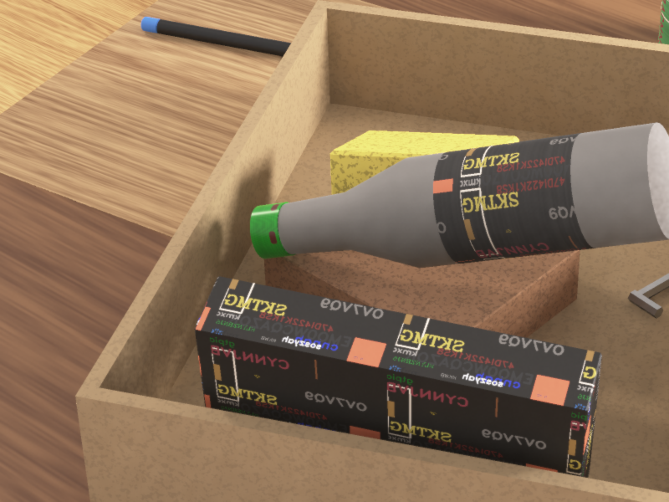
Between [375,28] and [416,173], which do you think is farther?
[375,28]

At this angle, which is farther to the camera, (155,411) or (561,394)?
(155,411)

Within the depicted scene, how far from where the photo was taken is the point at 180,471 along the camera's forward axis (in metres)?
0.942

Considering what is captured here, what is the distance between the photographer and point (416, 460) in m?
0.891

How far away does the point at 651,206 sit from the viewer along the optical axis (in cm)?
95.1

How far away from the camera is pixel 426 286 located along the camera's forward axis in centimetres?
105.1

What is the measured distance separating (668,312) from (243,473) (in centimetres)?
29.0

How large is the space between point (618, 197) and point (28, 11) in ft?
6.311

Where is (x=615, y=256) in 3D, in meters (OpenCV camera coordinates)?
(0.166, 0.003, 1.129)

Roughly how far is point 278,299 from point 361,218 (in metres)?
0.125

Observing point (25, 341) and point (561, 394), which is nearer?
point (561, 394)

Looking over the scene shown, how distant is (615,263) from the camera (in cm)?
112.4

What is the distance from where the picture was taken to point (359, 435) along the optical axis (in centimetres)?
92.4

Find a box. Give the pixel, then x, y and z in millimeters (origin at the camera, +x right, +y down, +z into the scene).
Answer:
(397, 376), at (29, 58, 882)

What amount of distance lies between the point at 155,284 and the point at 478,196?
0.574ft

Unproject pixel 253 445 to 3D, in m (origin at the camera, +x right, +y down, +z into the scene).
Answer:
(-0.039, 0.093, 0.917)

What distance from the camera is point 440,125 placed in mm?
1246

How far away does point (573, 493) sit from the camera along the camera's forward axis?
0.874 m
